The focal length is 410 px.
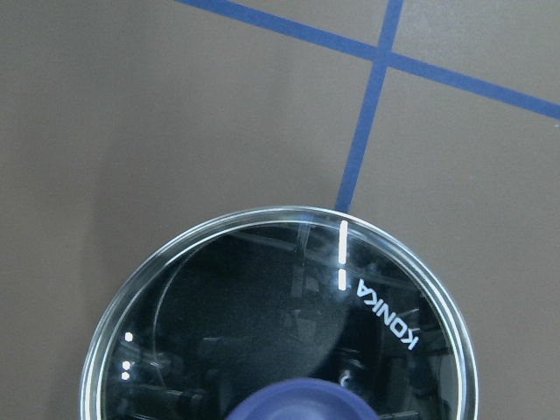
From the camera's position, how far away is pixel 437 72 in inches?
10.75

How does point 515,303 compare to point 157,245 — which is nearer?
point 157,245

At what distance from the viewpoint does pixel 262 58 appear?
26.2cm

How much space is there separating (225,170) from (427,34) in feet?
0.53

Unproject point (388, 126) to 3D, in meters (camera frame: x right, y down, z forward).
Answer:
(0.073, -0.057, 0.271)

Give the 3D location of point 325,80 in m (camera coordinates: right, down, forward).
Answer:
(0.030, -0.086, 0.266)

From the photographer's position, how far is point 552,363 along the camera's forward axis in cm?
28.7

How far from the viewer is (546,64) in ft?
0.92

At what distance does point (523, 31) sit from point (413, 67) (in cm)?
8.3

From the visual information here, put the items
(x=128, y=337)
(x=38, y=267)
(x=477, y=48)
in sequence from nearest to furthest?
(x=128, y=337), (x=38, y=267), (x=477, y=48)

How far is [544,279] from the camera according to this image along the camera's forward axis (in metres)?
0.28

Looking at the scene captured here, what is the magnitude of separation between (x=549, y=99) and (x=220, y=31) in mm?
229

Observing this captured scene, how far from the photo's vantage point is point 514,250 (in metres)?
0.28

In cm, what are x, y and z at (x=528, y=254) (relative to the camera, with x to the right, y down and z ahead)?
(17.3, 3.0, 28.3)

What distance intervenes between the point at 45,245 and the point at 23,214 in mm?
23

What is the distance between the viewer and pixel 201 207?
0.858ft

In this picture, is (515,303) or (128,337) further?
(515,303)

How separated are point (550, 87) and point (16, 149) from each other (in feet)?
1.17

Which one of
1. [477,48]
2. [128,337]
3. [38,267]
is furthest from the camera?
[477,48]

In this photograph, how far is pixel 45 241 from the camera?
25.3cm

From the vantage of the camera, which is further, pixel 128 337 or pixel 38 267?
pixel 38 267

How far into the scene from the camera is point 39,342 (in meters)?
0.25

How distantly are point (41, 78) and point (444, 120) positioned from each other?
26.0 centimetres
